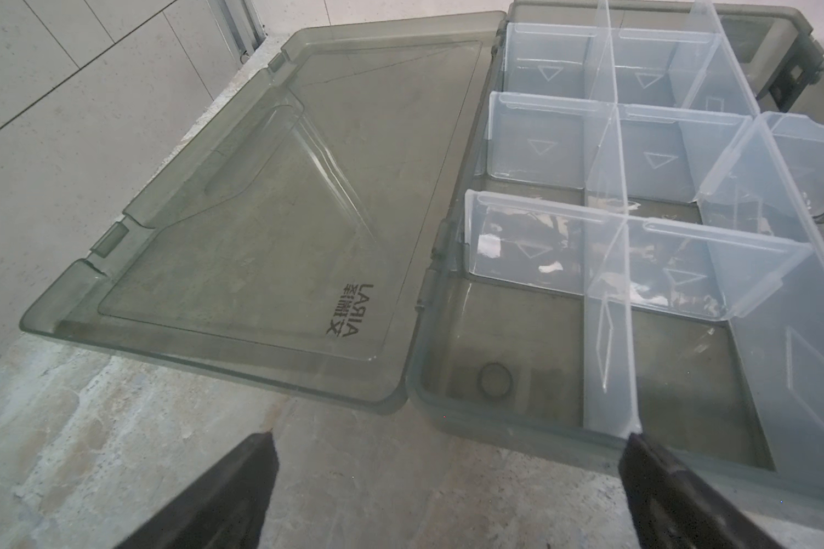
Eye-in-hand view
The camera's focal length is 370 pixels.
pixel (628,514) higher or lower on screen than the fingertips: Lower.
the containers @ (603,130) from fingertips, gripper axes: Right: 8.0 cm, then up: 5.1 cm, then forward: 12.4 cm.
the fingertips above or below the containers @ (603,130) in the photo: Below.
